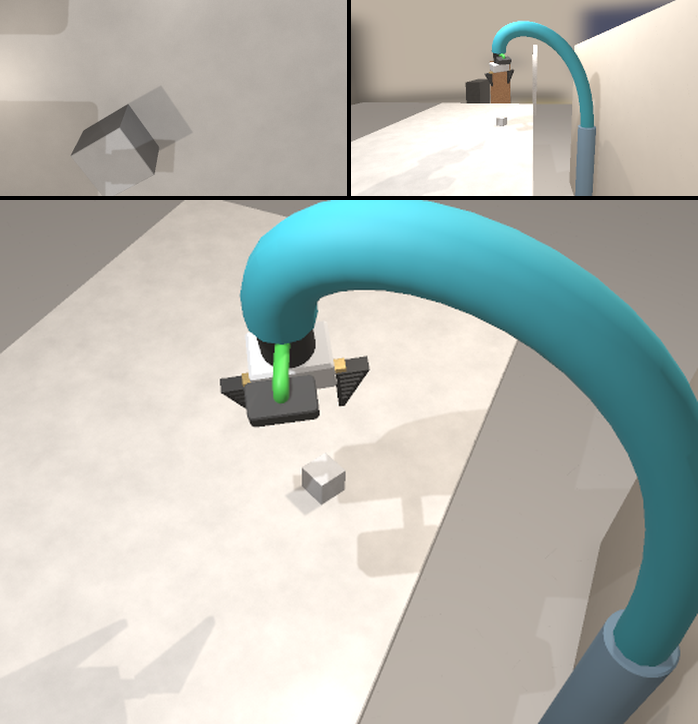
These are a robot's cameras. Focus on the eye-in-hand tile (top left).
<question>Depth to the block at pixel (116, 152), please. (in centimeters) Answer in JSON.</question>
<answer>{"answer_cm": 33.1}</answer>
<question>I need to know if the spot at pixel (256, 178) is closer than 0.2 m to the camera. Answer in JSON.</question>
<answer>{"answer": false}</answer>
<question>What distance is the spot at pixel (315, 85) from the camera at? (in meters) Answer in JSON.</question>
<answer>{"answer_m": 0.352}</answer>
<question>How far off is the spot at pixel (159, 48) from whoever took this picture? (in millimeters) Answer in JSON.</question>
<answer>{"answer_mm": 347}</answer>
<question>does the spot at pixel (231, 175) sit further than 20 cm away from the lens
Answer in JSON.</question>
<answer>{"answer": true}</answer>
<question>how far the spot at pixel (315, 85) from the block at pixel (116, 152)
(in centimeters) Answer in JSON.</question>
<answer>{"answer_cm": 15.1}</answer>
